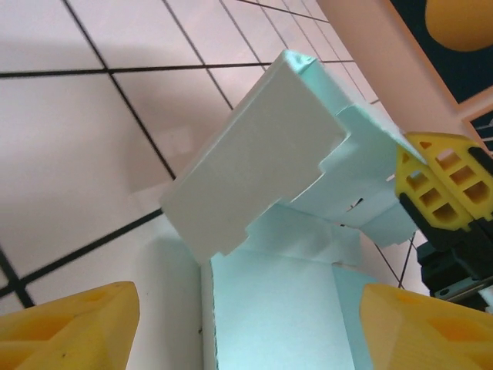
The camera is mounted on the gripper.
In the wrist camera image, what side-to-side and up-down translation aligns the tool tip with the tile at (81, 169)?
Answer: left 9.0 cm, up 0.9 cm
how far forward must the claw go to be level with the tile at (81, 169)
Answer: 8.0 cm
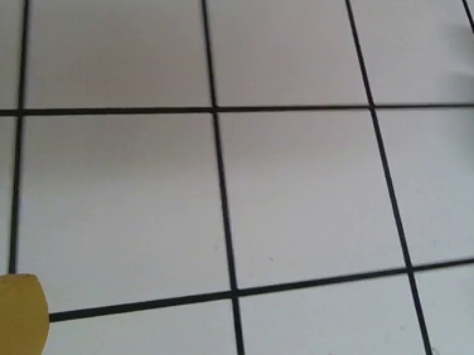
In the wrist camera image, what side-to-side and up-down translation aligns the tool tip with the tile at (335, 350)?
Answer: right 2.3 cm, down 14.2 cm
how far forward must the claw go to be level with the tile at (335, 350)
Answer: 10.3 cm
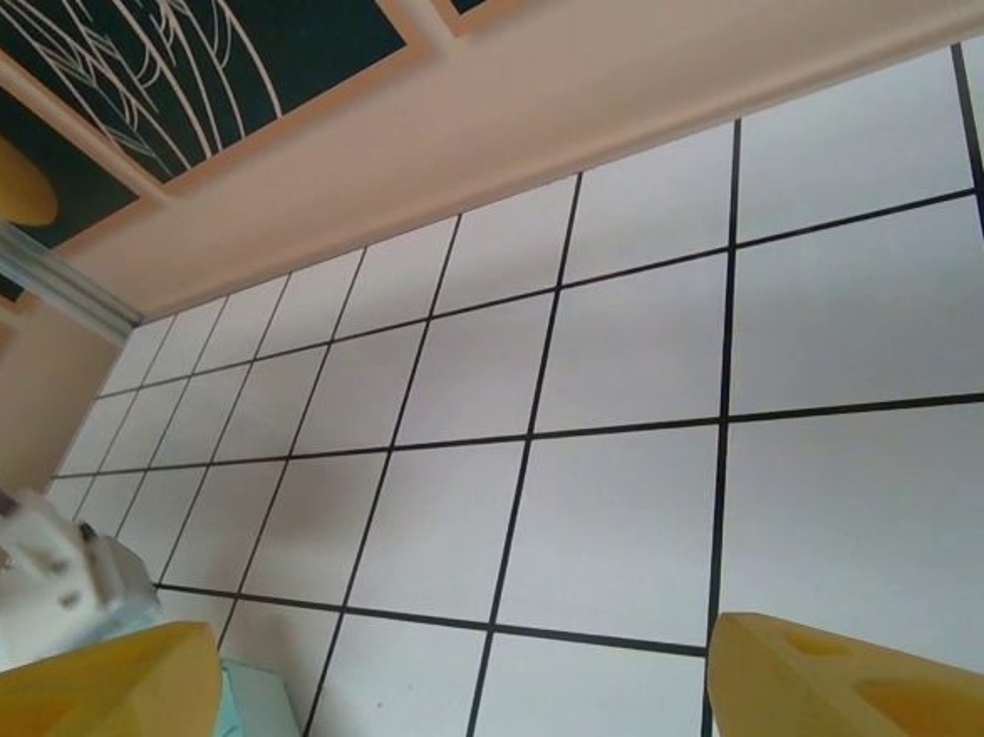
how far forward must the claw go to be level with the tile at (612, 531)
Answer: 17.3 cm
